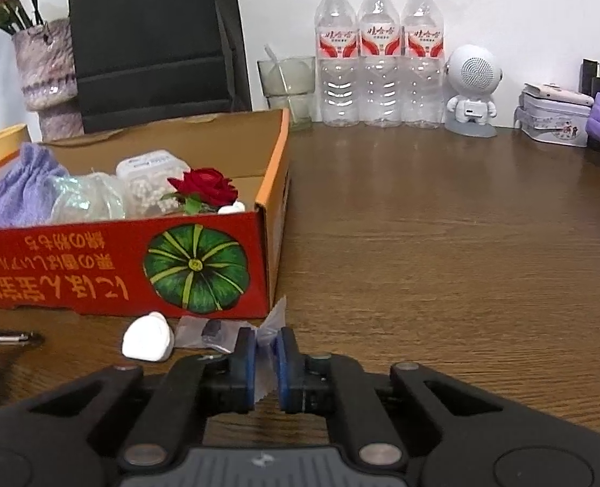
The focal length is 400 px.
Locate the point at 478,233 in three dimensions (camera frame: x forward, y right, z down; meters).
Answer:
(0.300, 0.144, -0.008)

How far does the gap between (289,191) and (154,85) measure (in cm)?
29.6

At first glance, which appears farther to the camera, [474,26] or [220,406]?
[474,26]

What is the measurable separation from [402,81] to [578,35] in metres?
0.34

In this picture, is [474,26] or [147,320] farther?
[474,26]

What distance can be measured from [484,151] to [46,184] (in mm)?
494

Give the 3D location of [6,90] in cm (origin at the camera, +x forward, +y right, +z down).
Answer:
(65.9, -64.0, -34.3)

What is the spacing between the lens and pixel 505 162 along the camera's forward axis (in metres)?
0.44

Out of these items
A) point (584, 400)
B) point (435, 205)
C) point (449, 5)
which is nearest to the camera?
point (584, 400)

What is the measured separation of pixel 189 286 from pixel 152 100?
41.7 cm

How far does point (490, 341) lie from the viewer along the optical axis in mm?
202

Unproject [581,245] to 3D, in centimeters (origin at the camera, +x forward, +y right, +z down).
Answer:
(27.4, 23.7, 0.2)

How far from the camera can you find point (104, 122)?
0.55m

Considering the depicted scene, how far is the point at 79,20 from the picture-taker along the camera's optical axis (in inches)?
18.60

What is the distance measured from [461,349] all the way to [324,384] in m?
0.14

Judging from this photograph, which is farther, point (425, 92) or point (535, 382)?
point (425, 92)

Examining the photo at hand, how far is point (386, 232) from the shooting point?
0.31 meters

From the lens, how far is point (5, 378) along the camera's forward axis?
0.604ft

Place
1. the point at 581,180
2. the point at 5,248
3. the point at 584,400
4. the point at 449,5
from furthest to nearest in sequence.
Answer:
the point at 449,5, the point at 581,180, the point at 5,248, the point at 584,400

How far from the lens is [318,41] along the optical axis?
0.52 m

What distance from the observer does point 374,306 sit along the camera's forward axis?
23.5 cm

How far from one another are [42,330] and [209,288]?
0.12 m

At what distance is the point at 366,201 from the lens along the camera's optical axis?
356 millimetres
